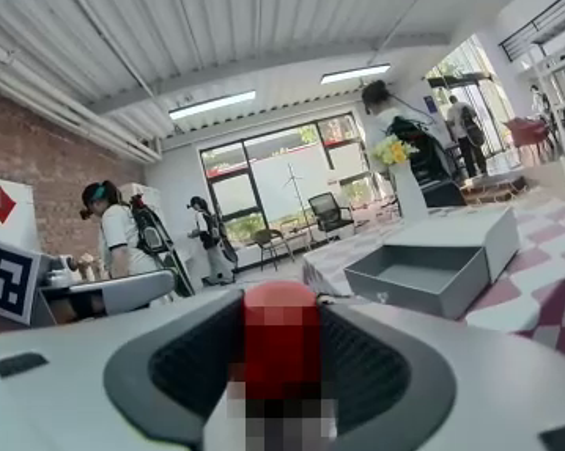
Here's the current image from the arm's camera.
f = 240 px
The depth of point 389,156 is 80 cm.
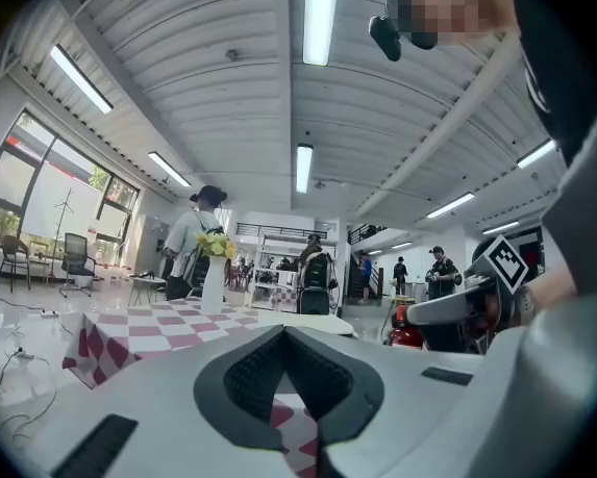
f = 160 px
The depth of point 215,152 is 249 cm.
